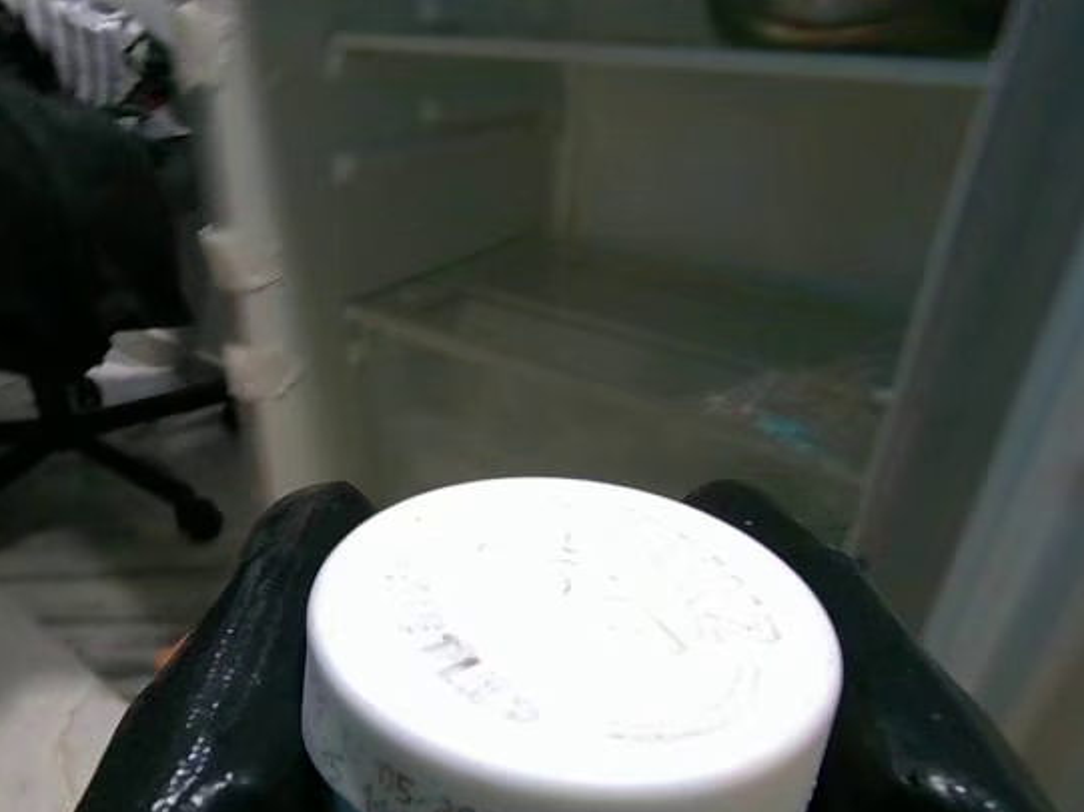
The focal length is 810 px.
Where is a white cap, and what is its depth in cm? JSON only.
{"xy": [576, 684], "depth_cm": 5.6}
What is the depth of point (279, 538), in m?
0.075
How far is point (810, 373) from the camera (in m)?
0.489
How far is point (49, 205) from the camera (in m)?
0.841
